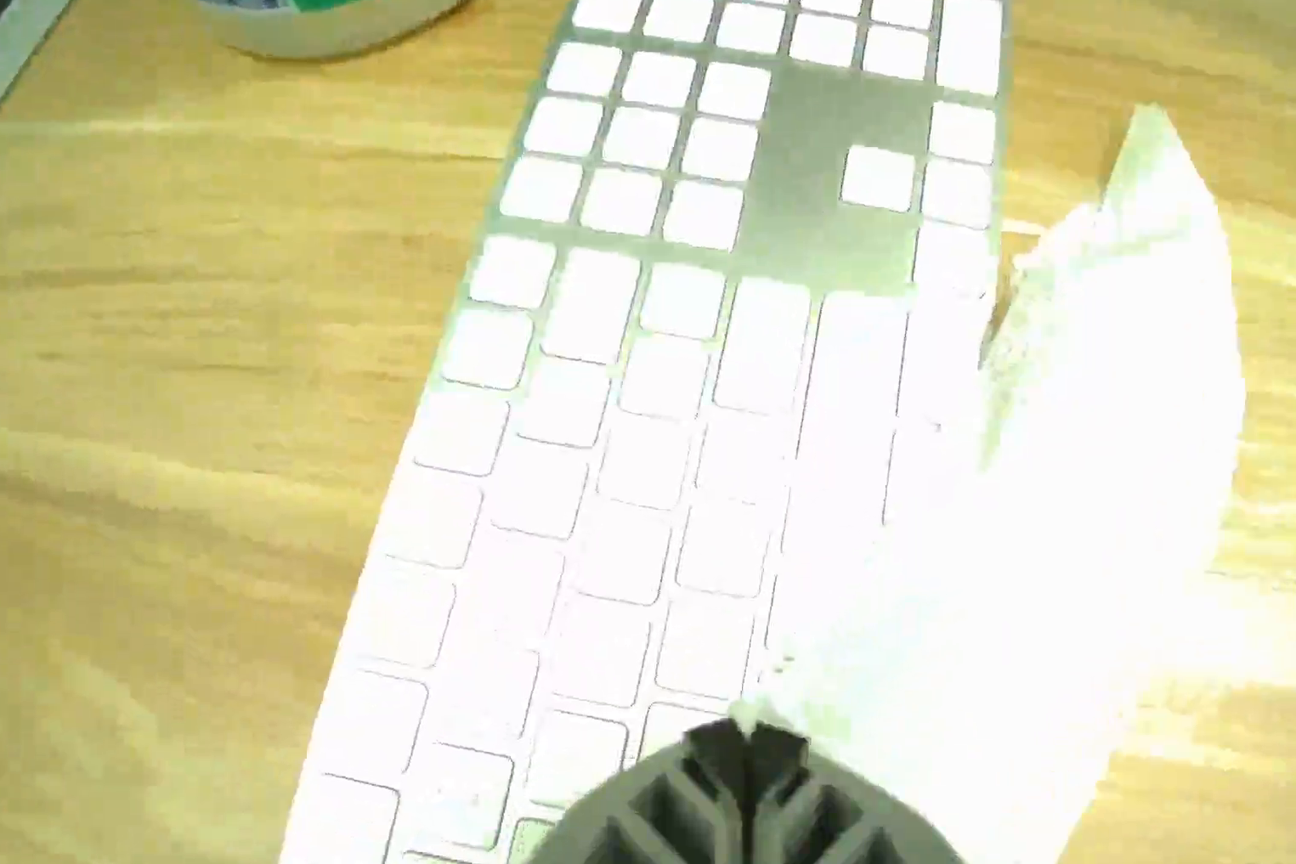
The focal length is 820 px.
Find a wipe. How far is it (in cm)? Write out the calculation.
Pixel: (978, 659)
Edge pixels: (946, 417), (1199, 576)
Size in the image = √((1199 − 946)² + (576 − 417)²) = 299 px
Physical size ≈ 6.0 cm
Depth = focal length × physical size / size in the image = 820 × 6.0 / 299 = 16.5 cm
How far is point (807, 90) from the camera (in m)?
0.20
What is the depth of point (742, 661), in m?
0.15
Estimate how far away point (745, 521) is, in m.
0.16
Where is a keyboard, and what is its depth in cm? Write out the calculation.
Pixel: (714, 331)
Edge pixels: (389, 489), (794, 636)
Size in the image = √((794 − 389)² + (636 − 489)²) = 431 px
Physical size ≈ 8.5 cm
Depth = focal length × physical size / size in the image = 820 × 8.5 / 431 = 16.2 cm
